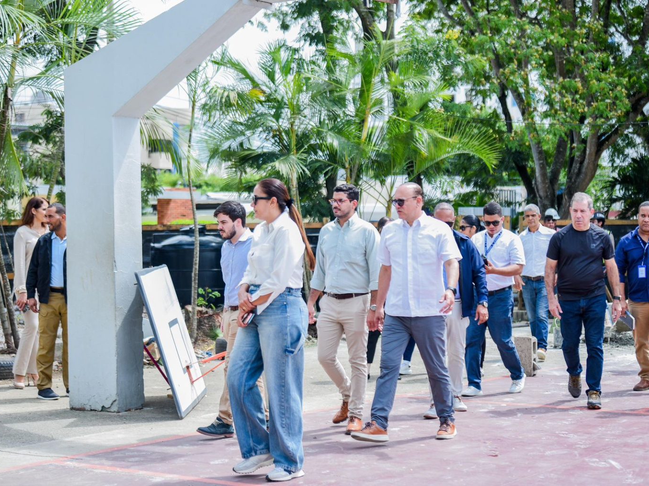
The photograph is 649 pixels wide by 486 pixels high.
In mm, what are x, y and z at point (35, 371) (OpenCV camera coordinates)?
(-3124, 1388, 9256)

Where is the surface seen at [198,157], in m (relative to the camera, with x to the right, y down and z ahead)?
(-1.91, -1.31, 12.96)

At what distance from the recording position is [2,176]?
11.0m

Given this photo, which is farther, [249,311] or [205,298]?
[205,298]

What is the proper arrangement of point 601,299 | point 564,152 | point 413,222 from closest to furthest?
point 413,222, point 601,299, point 564,152

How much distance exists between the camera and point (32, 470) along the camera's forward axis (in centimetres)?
576

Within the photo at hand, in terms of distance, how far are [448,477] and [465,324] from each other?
2.84 meters

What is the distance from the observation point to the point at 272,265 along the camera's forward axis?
5486mm

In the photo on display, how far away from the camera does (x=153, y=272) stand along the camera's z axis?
26.0 ft

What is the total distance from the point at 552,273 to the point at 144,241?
28.5 feet

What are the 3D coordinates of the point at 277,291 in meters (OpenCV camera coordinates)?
(-0.30, 0.31, 5.38)

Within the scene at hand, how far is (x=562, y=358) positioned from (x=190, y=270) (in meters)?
6.44

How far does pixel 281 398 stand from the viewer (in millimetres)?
5403

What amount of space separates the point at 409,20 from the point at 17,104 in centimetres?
1097

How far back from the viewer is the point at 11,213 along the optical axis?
55.4ft

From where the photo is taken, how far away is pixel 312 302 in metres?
7.55

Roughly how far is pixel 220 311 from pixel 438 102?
561 centimetres

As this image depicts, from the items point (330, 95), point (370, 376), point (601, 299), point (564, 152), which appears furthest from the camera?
point (564, 152)

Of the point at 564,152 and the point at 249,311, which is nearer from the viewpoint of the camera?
the point at 249,311

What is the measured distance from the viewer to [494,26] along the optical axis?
60.9 ft

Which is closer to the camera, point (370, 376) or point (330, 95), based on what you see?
point (370, 376)

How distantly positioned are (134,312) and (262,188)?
9.43 ft

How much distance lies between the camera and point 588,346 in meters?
8.12
